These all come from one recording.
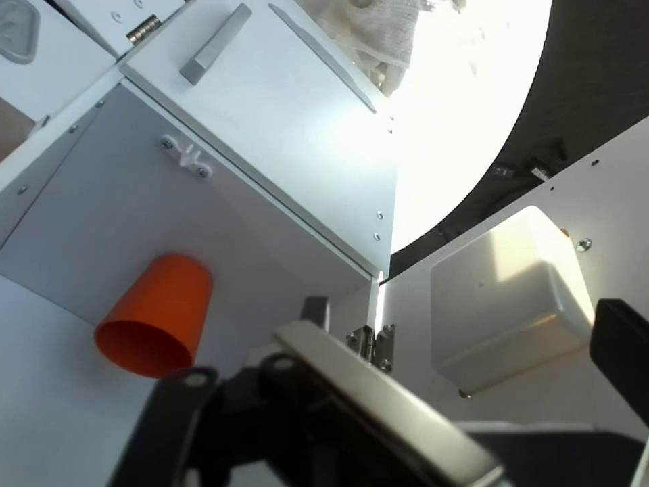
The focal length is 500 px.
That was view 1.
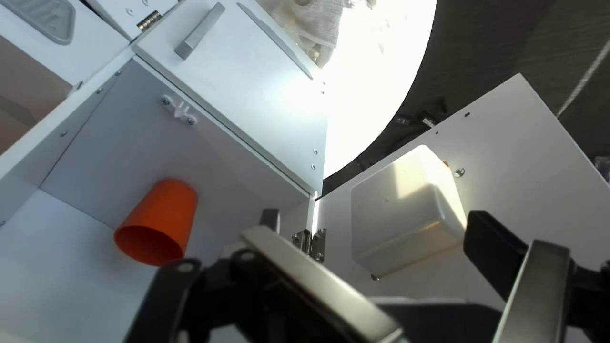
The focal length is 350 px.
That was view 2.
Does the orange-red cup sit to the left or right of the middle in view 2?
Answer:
left
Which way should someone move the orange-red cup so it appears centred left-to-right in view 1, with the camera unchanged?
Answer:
right
